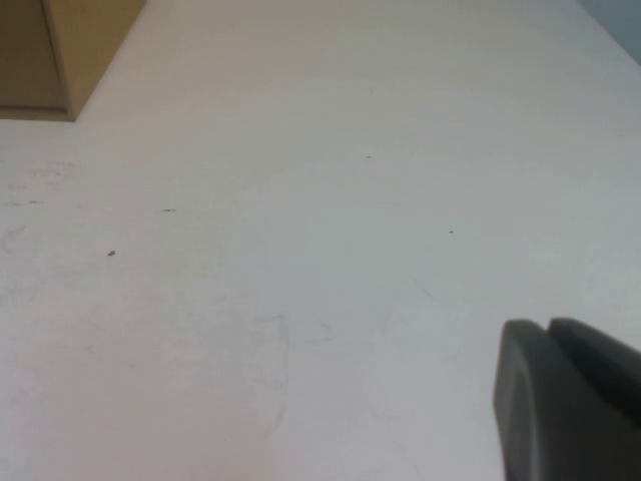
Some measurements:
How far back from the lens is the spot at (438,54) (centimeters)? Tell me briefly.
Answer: It's 53.3 cm away.
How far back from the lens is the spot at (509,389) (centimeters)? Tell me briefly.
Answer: It's 11.2 cm away.
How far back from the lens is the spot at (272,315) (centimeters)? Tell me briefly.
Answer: It's 29.6 cm away.
